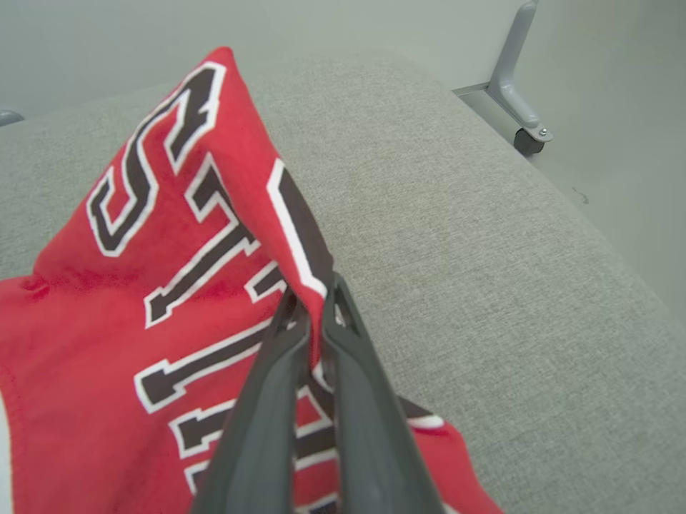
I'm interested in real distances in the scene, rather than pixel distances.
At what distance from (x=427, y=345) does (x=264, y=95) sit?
23.3cm

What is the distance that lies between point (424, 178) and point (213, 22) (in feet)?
1.568

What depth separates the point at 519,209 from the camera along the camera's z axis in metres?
0.236

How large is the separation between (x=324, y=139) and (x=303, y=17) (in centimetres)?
43.8

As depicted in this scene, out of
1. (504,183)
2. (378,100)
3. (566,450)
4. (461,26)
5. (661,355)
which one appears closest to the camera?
(566,450)

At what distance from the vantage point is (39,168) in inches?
8.51

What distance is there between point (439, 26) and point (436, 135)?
559mm

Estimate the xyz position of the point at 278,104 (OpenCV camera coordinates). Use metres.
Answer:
(-0.052, -0.123, 0.278)

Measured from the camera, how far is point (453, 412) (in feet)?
0.557

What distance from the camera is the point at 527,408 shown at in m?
0.176

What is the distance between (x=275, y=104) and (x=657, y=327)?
287mm

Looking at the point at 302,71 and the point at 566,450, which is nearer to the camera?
the point at 566,450

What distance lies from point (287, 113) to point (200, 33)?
1.249 ft

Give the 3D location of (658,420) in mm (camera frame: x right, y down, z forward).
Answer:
(157, 82, 186)

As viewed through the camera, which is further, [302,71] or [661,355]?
[302,71]

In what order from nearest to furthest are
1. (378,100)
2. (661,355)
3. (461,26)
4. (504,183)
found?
(661,355), (504,183), (378,100), (461,26)

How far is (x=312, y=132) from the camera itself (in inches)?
10.32

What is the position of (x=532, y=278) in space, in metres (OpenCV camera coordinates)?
(0.106, 0.012, 0.211)

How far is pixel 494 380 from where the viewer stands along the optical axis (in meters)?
0.180

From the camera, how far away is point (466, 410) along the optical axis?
0.171m

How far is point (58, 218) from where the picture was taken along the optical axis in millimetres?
193

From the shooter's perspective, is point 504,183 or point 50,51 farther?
point 50,51

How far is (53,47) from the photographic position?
0.441 m
